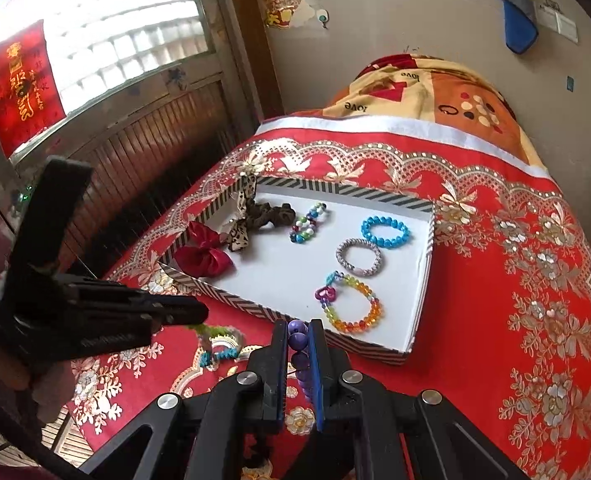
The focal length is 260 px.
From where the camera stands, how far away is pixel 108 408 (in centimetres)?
20.2

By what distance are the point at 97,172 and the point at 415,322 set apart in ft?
2.095

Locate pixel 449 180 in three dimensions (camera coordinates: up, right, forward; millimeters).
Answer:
(113, 275, 392)

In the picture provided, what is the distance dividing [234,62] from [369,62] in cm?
43.2

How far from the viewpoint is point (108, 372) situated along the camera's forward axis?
24.1 centimetres

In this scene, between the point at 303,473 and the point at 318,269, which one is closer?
the point at 303,473

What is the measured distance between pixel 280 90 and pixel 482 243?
870 mm

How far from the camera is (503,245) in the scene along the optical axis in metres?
0.285

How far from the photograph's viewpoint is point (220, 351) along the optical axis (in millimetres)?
248

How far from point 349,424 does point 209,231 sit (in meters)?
0.358

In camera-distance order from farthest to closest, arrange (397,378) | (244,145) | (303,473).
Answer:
(244,145) → (397,378) → (303,473)

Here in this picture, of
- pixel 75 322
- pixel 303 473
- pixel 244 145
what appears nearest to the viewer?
pixel 75 322

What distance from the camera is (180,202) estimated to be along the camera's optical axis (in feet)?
1.682

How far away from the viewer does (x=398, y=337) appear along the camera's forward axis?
0.748 feet

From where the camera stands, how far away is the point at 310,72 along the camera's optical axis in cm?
76.3

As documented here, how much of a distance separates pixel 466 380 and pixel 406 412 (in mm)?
195

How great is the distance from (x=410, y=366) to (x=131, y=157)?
66.9 centimetres

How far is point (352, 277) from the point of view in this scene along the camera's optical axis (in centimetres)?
28.4

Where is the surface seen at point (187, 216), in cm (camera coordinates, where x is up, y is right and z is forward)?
(4.9, -20.9, 46.6)

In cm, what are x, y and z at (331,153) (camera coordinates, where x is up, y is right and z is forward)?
(17.5, 7.2, 49.0)

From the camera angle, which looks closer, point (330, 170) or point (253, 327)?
point (253, 327)

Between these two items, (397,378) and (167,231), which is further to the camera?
(167,231)

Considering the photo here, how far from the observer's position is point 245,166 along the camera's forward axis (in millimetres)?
566
